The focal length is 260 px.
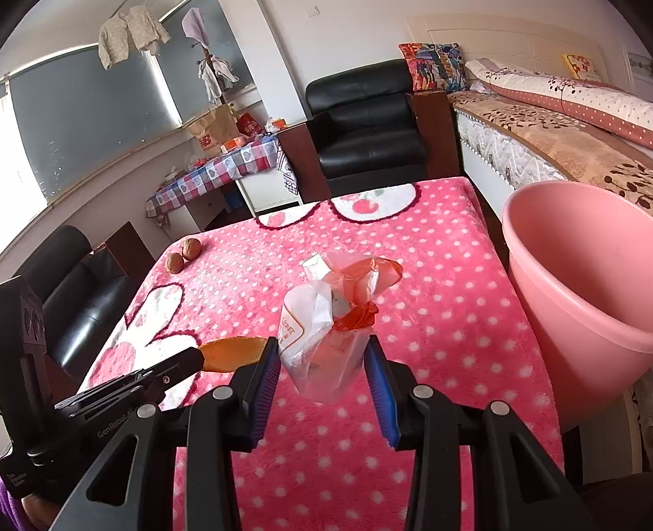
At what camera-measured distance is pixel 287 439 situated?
0.445ft

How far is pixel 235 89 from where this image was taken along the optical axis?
5.562ft

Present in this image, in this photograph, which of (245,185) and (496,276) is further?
(245,185)

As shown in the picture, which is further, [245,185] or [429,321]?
[245,185]

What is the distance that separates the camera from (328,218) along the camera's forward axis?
0.338 meters

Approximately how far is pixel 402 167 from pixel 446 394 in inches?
50.90

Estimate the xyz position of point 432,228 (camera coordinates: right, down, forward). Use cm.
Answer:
(10.9, -3.9, 25.3)

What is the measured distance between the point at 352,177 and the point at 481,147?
691mm

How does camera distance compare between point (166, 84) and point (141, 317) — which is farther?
point (166, 84)

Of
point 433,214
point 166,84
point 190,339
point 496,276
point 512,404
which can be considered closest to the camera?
point 512,404

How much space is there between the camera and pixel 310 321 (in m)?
0.108

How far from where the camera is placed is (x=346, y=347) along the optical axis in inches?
4.02

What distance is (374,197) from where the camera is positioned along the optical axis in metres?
0.328

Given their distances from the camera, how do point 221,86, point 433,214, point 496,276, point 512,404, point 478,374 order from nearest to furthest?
point 512,404 → point 478,374 → point 496,276 → point 433,214 → point 221,86

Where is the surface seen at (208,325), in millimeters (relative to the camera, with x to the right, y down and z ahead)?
(-124, 62, 252)

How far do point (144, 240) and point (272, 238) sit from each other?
192.6cm

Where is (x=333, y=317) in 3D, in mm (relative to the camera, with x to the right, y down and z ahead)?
(3, 21, 104)

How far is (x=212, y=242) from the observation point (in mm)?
409

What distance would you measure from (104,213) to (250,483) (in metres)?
2.055

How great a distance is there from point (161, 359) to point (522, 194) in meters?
0.409

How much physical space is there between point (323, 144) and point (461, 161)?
762 millimetres

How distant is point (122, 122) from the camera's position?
56.26 inches

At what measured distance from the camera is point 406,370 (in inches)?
3.48
